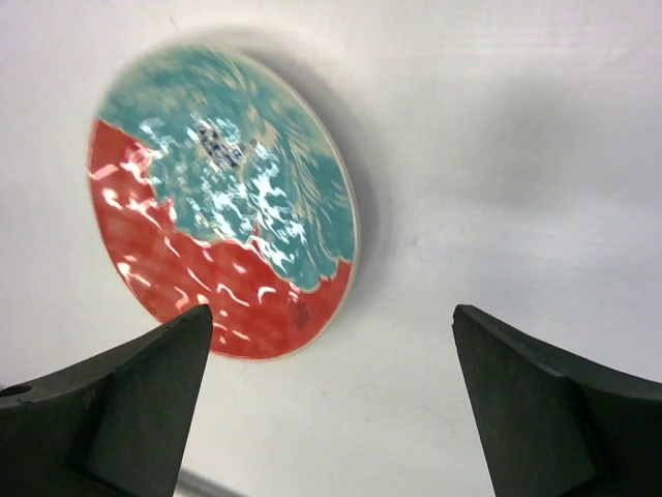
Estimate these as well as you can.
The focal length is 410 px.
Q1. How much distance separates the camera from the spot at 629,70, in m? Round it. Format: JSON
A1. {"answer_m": 0.18}

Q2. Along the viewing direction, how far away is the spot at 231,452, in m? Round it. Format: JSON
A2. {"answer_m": 0.39}

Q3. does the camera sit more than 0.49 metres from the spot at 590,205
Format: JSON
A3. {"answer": false}

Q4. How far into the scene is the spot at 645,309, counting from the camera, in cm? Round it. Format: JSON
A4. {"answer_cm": 21}

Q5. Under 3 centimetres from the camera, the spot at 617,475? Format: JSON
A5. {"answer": false}

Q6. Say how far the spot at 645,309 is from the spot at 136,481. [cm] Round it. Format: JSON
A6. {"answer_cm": 24}

